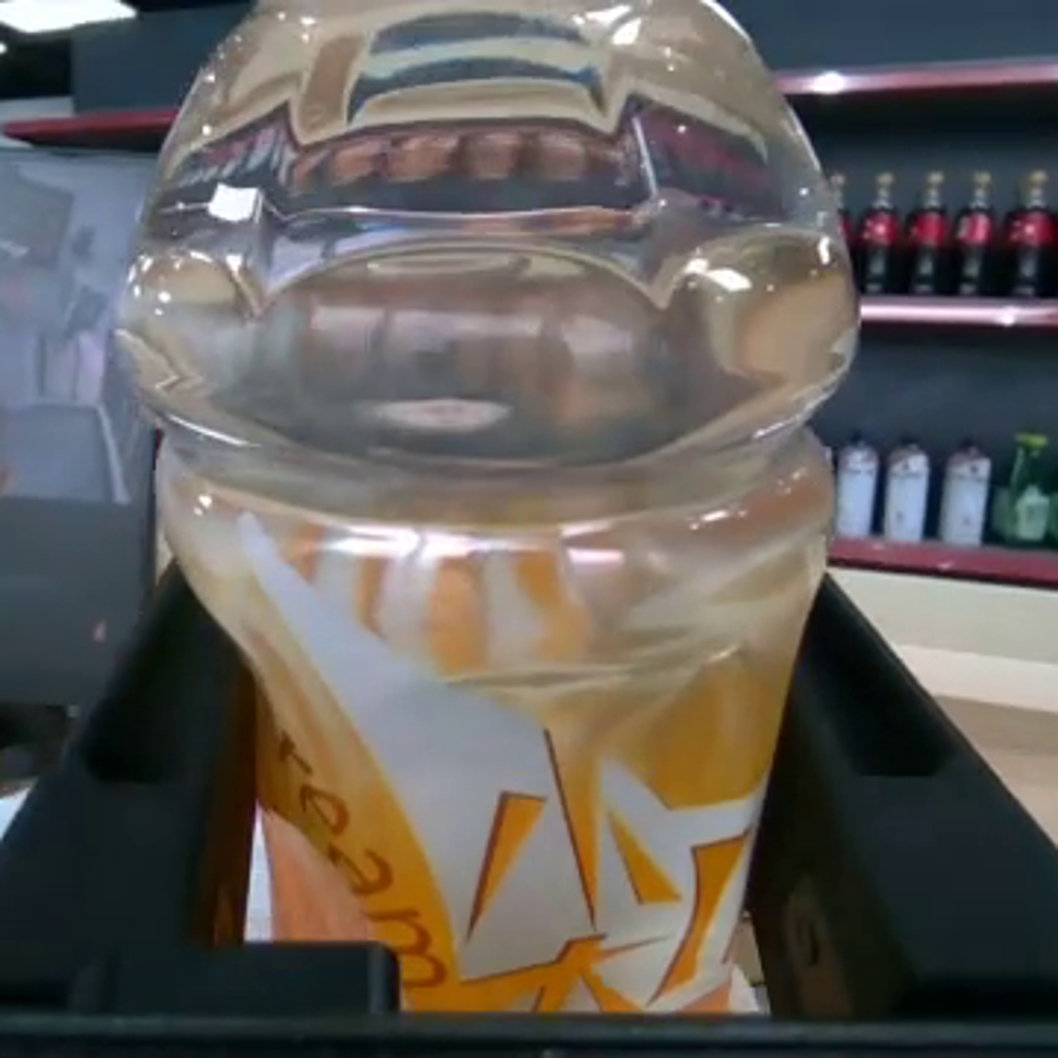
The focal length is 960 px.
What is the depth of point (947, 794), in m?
0.078
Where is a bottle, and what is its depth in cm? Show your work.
Pixel: (965, 471)
Edge pixels: (958, 545), (972, 443)
Apparent size = √((972 − 958)² + (545 − 443)²) = 103 px
Real size ≈ 17.4 cm
Distance from the camera = focal length × real size ÷ apparent size = 960 × 17.4 ÷ 103 = 162.2 cm
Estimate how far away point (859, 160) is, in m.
1.697
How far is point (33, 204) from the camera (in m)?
0.483
